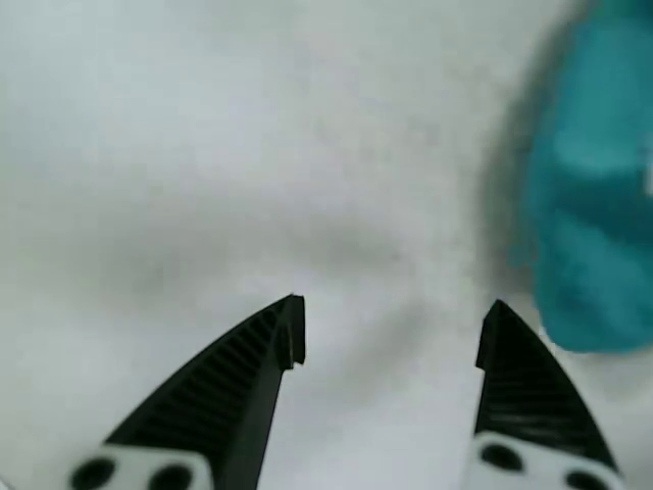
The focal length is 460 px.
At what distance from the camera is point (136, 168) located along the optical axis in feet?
0.419

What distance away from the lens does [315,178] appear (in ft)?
0.426

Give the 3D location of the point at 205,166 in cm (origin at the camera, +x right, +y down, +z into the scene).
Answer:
(-3.0, -2.0, 12.7)

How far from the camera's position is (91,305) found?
0.490 ft

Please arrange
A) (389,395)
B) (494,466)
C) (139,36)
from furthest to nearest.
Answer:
(389,395) → (139,36) → (494,466)

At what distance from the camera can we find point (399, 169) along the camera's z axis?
0.129 meters

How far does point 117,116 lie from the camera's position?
0.121m

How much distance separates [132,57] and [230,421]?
0.088 m

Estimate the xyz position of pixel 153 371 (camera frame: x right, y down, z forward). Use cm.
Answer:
(-5.7, 4.6, 16.3)

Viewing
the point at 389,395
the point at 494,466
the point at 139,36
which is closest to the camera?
the point at 494,466

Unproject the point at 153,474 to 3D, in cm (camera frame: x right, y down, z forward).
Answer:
(-2.5, 3.6, 7.1)

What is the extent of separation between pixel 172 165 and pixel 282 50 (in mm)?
42

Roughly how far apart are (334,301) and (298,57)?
0.074m

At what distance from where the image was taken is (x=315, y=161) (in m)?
0.128

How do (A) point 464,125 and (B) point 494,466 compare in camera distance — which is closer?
(B) point 494,466

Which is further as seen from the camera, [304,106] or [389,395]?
[389,395]

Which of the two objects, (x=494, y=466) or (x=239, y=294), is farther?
(x=239, y=294)

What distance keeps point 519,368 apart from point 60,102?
0.416 ft

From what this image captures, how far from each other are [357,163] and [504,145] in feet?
0.131

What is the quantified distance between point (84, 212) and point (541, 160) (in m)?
0.129

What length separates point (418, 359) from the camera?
0.525 feet

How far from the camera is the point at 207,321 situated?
0.503 ft

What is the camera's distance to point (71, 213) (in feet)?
0.441
